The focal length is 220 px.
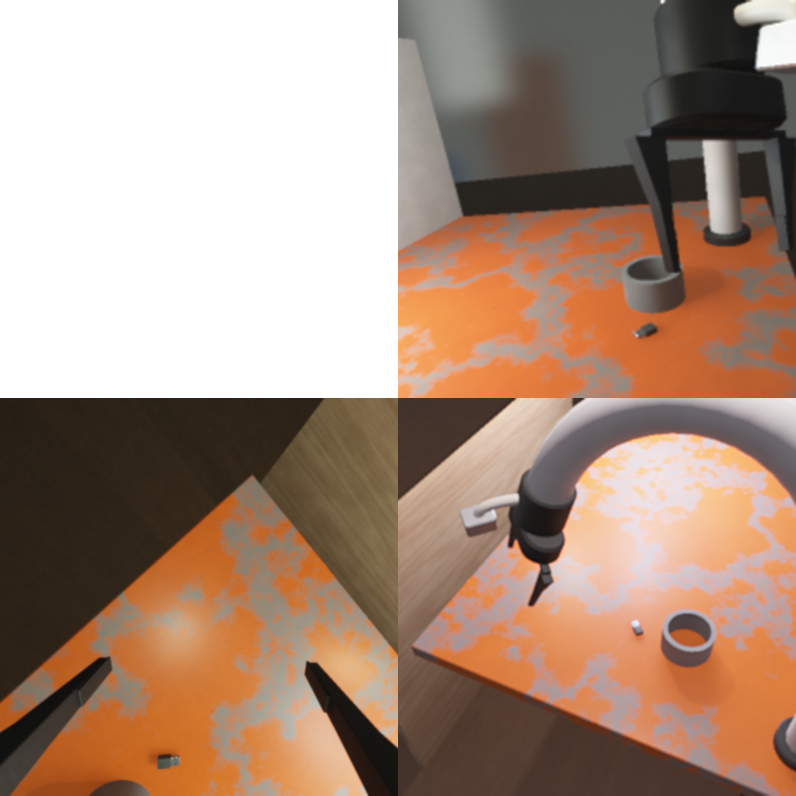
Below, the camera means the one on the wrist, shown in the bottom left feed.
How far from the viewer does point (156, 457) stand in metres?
0.912

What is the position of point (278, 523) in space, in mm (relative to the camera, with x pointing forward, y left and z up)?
(307, -115, 105)

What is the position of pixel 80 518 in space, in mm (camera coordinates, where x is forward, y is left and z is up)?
(907, 439, 297)

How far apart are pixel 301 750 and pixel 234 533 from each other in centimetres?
34.4

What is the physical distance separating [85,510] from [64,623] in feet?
1.443

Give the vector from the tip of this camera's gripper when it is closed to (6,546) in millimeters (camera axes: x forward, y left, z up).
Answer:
(774, 688, 222)

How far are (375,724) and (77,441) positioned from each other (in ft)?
3.990

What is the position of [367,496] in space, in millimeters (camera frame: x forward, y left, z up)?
(348, -289, 172)

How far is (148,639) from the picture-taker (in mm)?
303

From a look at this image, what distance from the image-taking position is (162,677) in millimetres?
307

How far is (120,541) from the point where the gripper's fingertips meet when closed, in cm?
89.0

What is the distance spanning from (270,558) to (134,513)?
0.755 m

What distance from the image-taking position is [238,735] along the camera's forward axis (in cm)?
31.8

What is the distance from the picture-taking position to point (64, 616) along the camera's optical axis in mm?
921

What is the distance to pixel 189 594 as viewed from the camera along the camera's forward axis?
304mm

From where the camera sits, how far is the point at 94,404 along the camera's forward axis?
89.0 cm

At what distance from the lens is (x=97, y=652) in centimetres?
30.0

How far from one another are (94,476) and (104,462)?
0.065 m

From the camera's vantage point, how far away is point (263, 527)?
1.003 feet

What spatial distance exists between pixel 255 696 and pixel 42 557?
0.929m
